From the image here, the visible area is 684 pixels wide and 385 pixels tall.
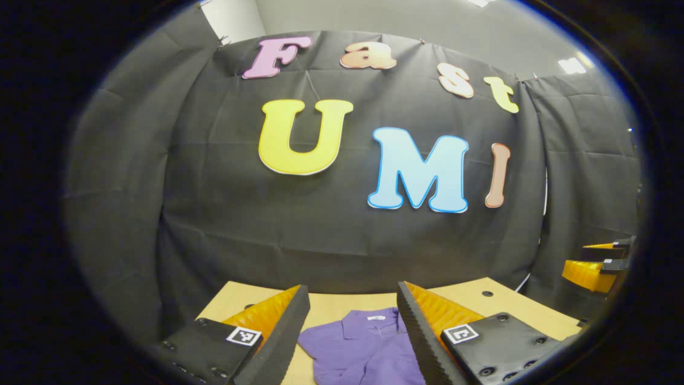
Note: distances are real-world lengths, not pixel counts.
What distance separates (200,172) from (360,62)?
0.912 meters

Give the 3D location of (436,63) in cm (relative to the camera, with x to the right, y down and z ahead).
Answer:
(47.8, -77.7, 71.1)

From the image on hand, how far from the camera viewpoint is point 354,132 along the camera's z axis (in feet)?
2.260

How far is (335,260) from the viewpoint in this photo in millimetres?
661

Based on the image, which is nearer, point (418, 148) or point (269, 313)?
point (269, 313)

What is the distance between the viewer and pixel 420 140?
27.27 inches

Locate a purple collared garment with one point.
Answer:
(362, 355)

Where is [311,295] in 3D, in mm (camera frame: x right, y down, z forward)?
(-117, 427, 613)

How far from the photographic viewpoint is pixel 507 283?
65.3 cm

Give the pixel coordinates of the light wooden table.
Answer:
(505,306)

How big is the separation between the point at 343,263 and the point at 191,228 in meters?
0.692

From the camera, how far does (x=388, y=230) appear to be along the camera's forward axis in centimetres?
66.4

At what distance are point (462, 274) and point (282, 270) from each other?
2.558 ft

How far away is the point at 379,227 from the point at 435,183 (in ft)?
0.925

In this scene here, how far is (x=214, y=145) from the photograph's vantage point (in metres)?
0.684

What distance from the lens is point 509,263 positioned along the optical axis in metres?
0.679

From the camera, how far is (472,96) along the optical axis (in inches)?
27.47

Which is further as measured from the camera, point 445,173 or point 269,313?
point 445,173

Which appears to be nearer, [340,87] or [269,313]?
[269,313]
